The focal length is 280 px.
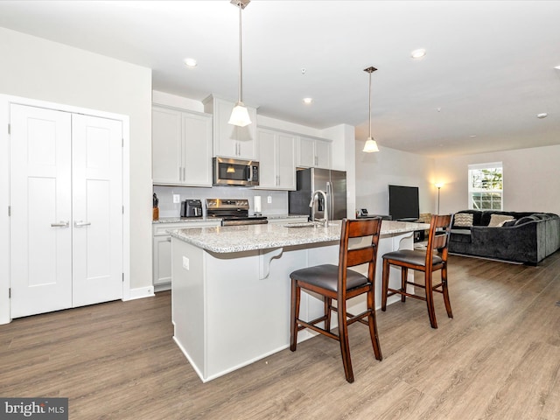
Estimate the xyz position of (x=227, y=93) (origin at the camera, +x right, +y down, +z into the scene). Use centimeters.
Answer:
(-74, -163, 388)

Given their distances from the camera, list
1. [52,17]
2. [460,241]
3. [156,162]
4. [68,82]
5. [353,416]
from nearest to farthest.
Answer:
[353,416]
[52,17]
[68,82]
[156,162]
[460,241]

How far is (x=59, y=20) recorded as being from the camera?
7.89 ft

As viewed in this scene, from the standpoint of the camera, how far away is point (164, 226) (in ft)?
11.3

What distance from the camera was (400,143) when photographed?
701cm

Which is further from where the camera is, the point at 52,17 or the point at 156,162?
the point at 156,162

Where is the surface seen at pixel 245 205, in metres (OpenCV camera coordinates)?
(-0.58, -0.08, 4.65)

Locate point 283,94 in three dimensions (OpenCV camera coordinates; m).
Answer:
(0.04, -1.64, 3.93)

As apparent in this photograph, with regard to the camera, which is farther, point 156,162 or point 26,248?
point 156,162

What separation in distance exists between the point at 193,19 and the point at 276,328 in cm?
262

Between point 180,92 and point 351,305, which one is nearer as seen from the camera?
point 351,305

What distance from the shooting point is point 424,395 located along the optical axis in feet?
5.30

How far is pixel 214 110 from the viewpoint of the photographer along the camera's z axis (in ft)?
13.1

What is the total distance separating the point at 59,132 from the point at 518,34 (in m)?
4.45

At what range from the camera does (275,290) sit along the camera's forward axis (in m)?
2.05

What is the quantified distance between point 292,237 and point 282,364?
90 centimetres

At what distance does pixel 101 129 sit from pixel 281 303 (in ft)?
8.67

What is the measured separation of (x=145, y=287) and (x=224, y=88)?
2718 millimetres

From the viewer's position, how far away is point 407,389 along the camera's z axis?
1656 mm

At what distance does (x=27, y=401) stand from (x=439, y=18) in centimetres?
391

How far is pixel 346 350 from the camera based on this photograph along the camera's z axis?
1725mm

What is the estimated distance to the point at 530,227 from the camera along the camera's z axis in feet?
15.6

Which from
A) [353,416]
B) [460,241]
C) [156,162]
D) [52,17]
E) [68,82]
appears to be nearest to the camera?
[353,416]
